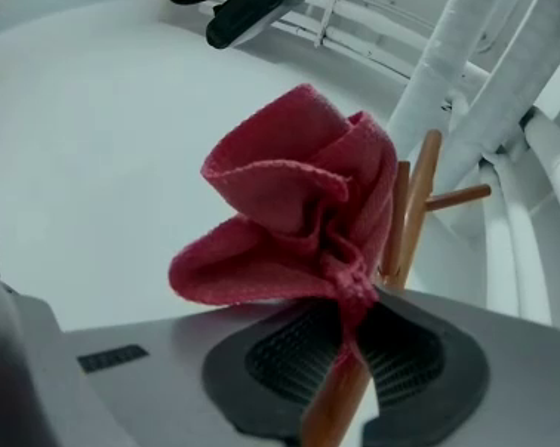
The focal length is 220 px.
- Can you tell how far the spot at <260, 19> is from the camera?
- 15.1 centimeters.
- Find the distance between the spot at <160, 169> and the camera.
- 71.2 centimeters.
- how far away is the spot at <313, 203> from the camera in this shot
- 10.0 centimeters.
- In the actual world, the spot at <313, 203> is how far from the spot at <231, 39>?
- 17.7 centimeters.
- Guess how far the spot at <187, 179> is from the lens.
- 70.3 centimeters.
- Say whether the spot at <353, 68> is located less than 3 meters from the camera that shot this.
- Yes.
